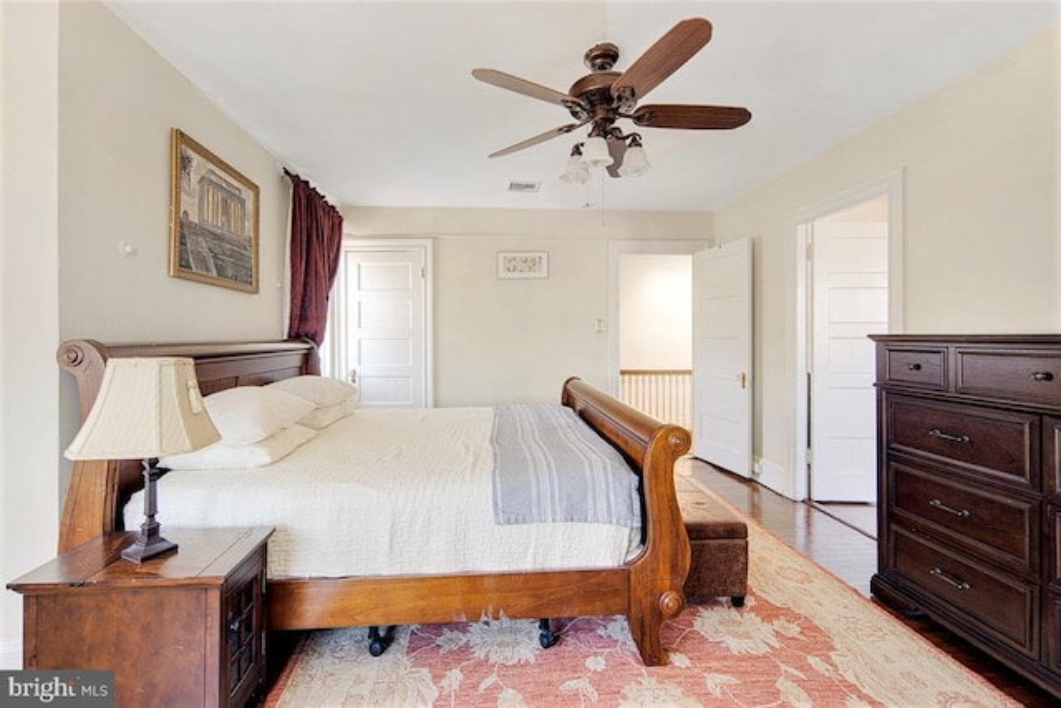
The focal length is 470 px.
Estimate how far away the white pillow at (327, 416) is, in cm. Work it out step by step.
Endpoints: (302, 425), (355, 399)
Physical size ≈ 34.1 cm
Size in the image = √((355 - 302)² + (425 - 399)²) = 59 px
Depth = focal length × physical size / size in the image = 470 × 34.1 / 59 = 271.6 cm
